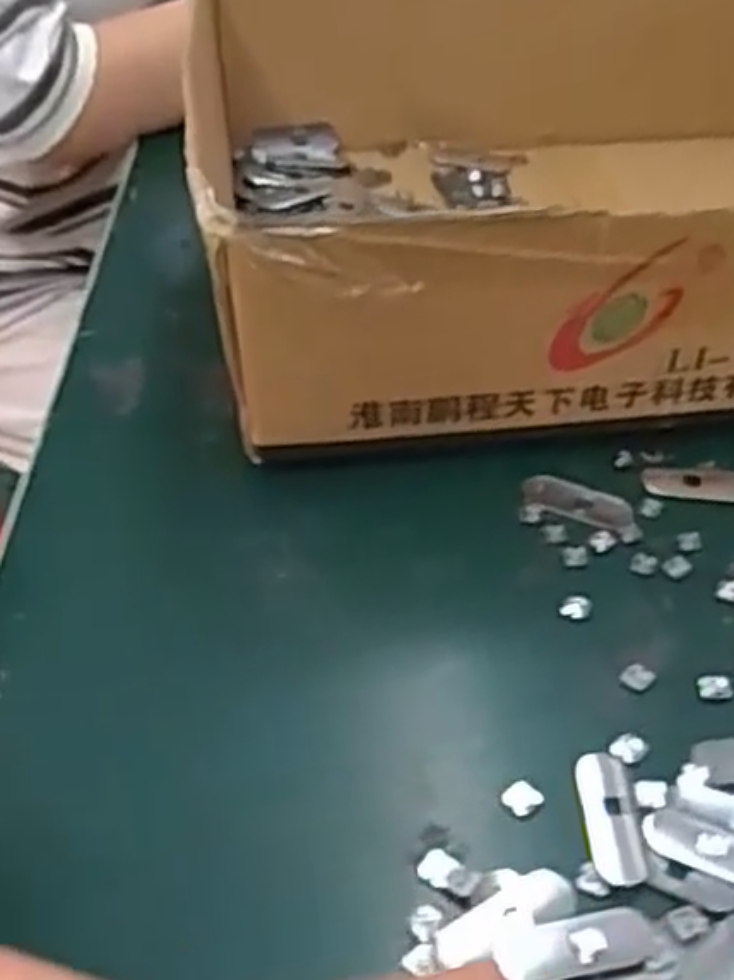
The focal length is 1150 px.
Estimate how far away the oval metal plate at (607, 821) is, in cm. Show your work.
Opposite edges: (597, 752), (625, 889)
Physical span: about 4.8 cm
Span in pixels = sqrt((625 - 597)^2 + (889 - 752)^2) = 140 px
Distance from the camera = focal length * physical span / span in pixels = 1150 * 4.8 / 140 = 39.4 cm
